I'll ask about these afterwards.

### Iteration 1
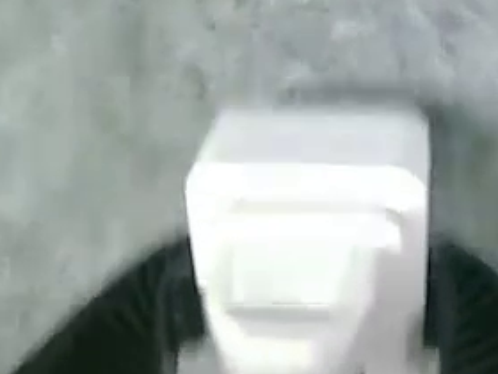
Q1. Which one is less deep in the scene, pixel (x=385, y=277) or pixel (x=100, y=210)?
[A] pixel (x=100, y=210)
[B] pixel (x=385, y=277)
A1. [B] pixel (x=385, y=277)

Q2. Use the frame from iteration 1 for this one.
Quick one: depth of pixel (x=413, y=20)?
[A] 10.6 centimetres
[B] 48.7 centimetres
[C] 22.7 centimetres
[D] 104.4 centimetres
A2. [A] 10.6 centimetres


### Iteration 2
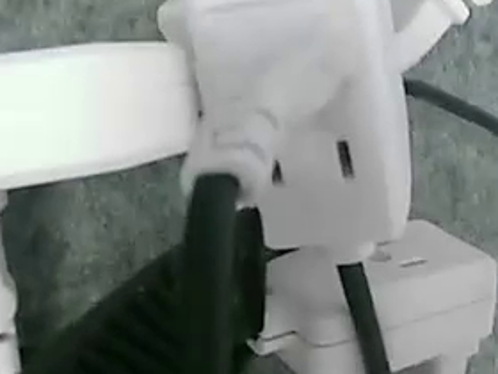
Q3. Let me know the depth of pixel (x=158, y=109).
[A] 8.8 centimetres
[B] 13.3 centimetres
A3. [B] 13.3 centimetres

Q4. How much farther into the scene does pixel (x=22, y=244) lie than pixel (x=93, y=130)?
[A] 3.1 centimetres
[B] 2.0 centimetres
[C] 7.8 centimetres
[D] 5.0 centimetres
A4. [A] 3.1 centimetres

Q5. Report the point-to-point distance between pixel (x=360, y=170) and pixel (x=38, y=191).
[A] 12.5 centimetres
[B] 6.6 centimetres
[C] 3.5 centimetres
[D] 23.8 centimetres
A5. [B] 6.6 centimetres

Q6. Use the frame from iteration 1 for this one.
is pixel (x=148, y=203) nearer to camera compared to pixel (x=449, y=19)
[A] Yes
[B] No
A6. [B] No

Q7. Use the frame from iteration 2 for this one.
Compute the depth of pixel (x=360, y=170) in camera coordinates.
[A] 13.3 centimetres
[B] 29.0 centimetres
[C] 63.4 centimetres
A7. [A] 13.3 centimetres

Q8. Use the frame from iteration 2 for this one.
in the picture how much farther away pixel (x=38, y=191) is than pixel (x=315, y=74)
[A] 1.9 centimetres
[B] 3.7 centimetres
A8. [B] 3.7 centimetres

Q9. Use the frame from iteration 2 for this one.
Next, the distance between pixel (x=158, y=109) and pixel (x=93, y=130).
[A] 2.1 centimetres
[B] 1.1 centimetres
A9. [B] 1.1 centimetres

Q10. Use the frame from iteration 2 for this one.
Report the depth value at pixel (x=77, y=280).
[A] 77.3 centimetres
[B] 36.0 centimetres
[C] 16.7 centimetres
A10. [C] 16.7 centimetres

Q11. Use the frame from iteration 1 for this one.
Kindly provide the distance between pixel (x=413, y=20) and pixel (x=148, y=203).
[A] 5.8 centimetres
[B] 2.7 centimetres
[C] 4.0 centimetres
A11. [A] 5.8 centimetres

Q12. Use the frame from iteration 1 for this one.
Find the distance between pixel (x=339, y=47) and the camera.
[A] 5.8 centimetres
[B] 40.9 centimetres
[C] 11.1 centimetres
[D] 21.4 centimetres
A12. [C] 11.1 centimetres

